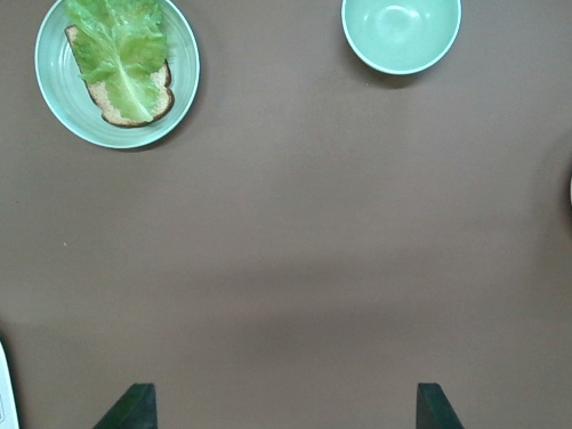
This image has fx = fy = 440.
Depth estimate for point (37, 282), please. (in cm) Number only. 61.1
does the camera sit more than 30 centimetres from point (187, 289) Yes.
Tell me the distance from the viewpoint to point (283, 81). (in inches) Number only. 22.1
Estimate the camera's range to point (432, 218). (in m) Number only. 0.563
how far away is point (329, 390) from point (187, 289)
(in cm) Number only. 23.6
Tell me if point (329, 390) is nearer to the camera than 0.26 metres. No.
